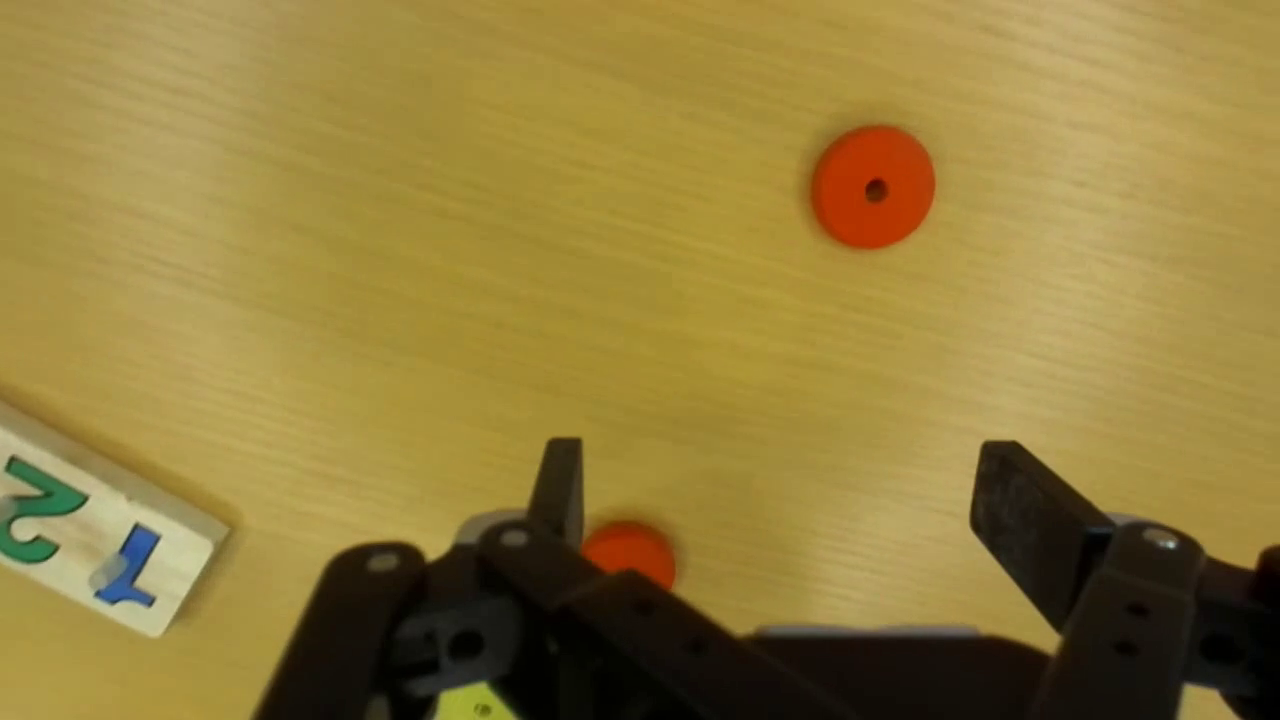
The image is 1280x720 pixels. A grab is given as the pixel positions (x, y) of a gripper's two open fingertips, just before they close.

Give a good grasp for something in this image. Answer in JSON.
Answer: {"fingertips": [[826, 271], [912, 93]]}

